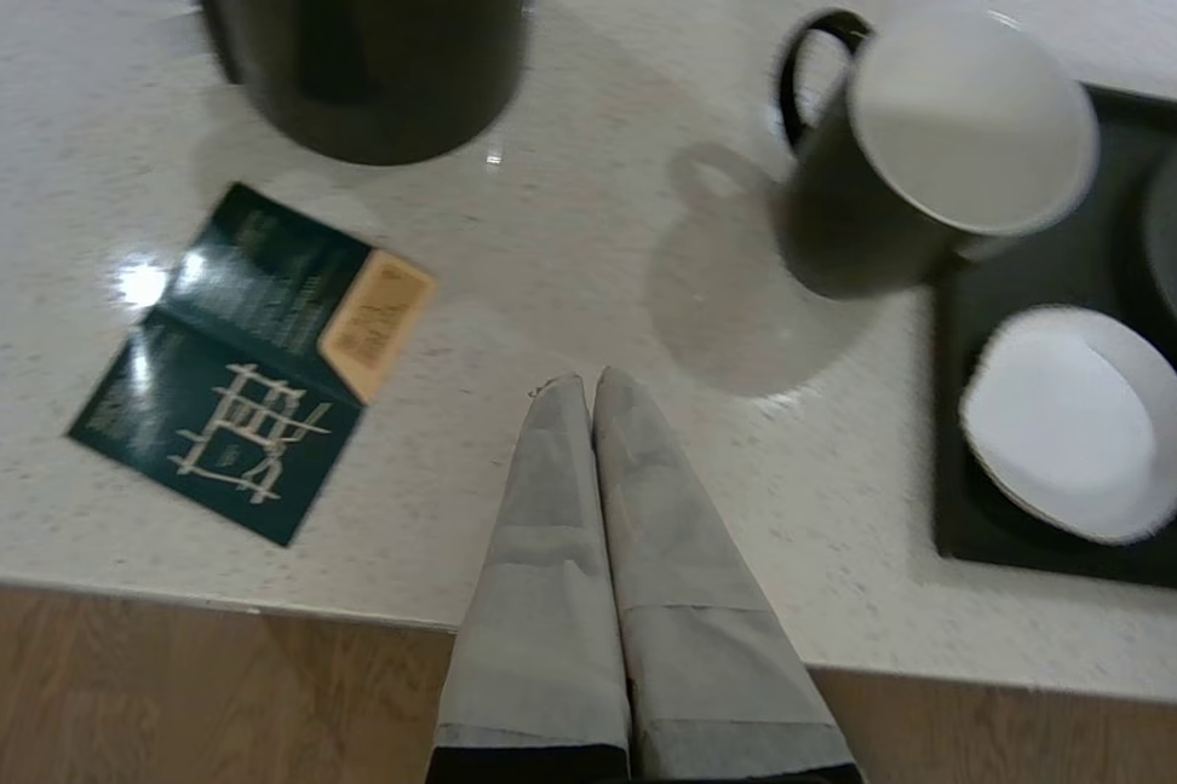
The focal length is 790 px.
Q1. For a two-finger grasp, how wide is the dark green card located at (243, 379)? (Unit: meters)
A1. 0.097 m

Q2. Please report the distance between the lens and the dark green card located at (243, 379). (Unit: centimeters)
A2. 32.3 cm

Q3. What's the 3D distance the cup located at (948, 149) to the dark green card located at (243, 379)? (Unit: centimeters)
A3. 29.0 cm

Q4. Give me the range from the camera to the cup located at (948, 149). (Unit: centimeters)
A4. 29.3 cm

